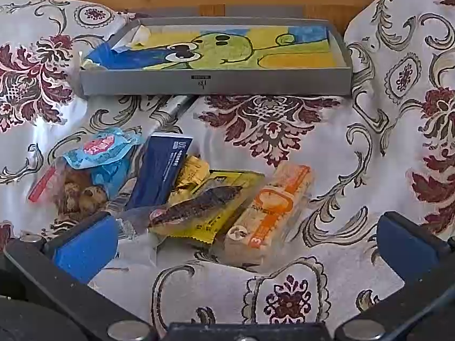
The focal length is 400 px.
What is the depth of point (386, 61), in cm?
50.2
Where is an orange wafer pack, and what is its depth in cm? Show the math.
Position in the image: (275, 205)
Opposite edges: (249, 204), (289, 228)
Size in the image = sqrt((289 - 249)**2 + (228 - 204)**2) = 47 px
Physical size ~ 3.7 cm
Depth = focal length * physical size / size in the image = 400 * 3.7 / 47 = 31.5 cm
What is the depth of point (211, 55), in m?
0.612
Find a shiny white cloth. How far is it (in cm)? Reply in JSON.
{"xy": [430, 135], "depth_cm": 35.0}
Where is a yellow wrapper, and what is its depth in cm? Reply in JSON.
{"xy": [213, 221], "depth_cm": 30.0}
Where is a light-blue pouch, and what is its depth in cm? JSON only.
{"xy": [101, 152], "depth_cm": 39.2}
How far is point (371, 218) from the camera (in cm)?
29.2
